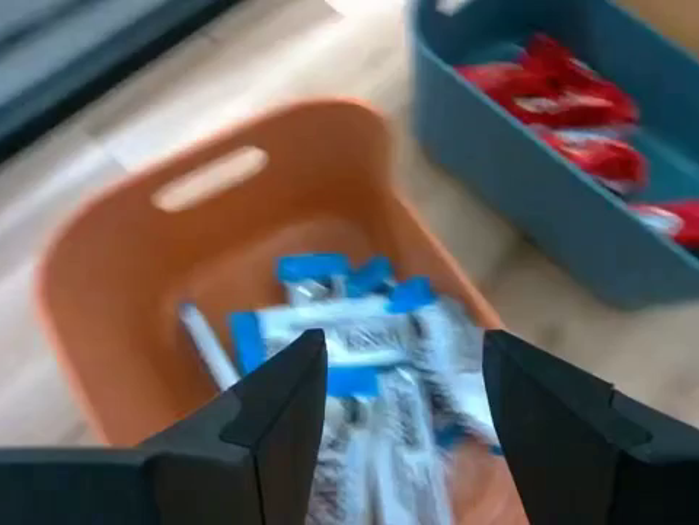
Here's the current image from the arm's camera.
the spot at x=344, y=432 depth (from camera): 196 mm.
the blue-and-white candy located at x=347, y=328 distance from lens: 205 mm.
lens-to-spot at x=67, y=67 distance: 264 mm.
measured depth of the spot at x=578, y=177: 186 mm.
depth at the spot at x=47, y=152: 261 mm.
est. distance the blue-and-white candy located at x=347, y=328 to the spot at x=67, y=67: 215 mm.
